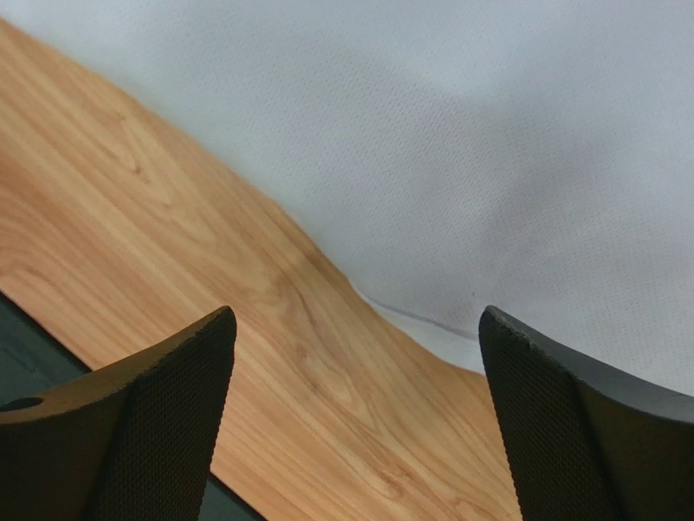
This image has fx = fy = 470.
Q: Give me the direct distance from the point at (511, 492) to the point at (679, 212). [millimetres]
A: 125mm
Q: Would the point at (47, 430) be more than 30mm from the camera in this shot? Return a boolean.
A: true
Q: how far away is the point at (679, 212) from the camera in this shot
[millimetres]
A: 146mm
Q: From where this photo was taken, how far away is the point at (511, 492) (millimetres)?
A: 190mm
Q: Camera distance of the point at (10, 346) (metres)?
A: 0.195m
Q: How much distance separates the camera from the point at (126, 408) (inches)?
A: 3.3in
